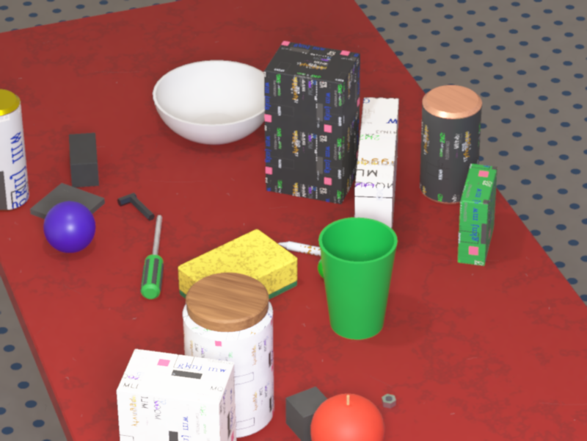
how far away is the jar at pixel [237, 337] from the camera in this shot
204 cm
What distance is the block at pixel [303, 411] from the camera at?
210 cm
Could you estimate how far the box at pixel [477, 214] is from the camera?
231 cm
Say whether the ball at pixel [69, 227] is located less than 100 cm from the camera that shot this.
No
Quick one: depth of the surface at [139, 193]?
246 cm
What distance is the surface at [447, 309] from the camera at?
228 cm
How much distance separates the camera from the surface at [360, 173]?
234 cm
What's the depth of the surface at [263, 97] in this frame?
257 cm
